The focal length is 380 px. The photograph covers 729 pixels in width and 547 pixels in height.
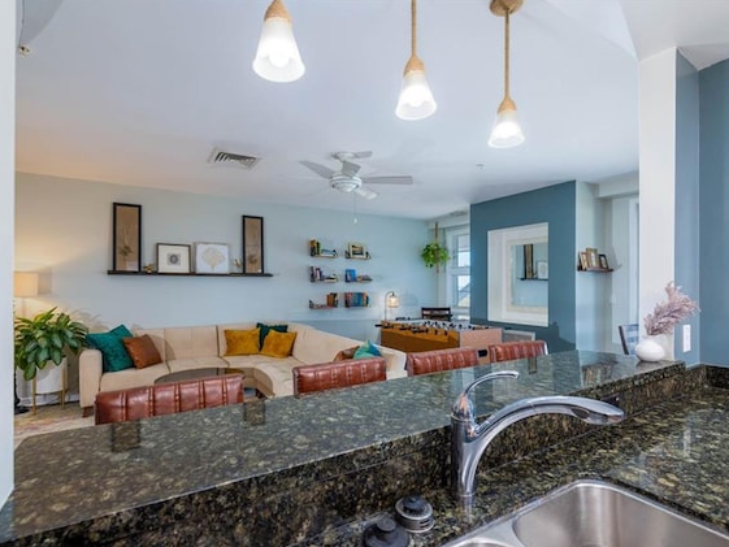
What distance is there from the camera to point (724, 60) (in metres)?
1.83

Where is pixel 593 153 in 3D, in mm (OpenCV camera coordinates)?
(2139, -1122, 3665)

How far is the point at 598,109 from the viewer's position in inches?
108

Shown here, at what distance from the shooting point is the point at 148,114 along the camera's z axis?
8.77 feet

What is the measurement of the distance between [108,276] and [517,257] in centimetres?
535

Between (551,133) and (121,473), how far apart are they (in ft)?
11.4

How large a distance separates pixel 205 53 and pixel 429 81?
1256mm

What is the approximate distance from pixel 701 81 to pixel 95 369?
495 cm

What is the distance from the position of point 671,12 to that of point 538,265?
4.04 metres

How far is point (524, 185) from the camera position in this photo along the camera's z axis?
189 inches

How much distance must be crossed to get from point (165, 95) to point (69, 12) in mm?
746

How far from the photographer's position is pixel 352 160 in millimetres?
3643

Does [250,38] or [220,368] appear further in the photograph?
[220,368]

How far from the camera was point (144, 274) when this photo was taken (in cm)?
456

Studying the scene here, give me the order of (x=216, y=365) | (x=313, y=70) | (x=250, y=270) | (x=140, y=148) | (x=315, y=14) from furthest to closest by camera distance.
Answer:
(x=250, y=270)
(x=216, y=365)
(x=140, y=148)
(x=313, y=70)
(x=315, y=14)

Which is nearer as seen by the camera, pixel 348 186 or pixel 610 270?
pixel 348 186

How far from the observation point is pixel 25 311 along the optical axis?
401cm

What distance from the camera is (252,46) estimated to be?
6.32 ft

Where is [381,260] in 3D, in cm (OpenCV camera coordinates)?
(28, -23, 662)

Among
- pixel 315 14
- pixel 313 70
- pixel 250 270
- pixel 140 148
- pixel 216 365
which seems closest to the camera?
pixel 315 14

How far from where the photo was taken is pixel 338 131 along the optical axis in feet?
9.96

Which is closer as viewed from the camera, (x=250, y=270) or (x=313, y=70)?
(x=313, y=70)

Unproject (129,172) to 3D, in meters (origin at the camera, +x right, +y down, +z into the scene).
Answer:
(-2.53, -1.09, 4.01)
